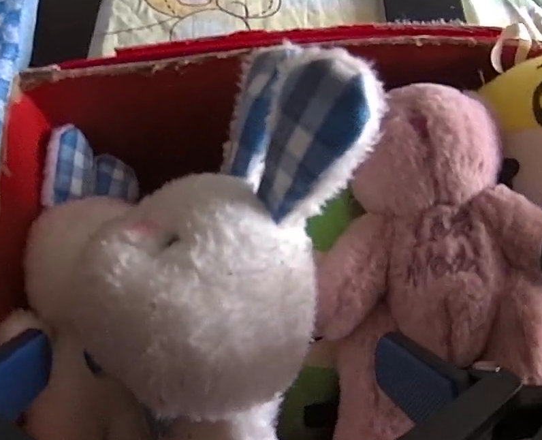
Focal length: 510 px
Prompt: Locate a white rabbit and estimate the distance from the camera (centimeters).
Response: <195, 284>, 13 centimeters

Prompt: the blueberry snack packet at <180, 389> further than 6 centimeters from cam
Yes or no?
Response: The camera can't see the blueberry snack packet from here.

